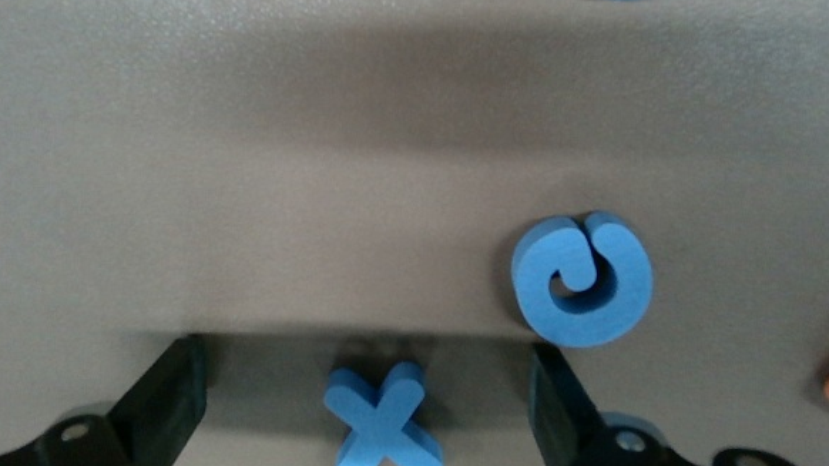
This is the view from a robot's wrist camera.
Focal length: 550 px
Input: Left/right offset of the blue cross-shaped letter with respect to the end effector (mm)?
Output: 4 to the right
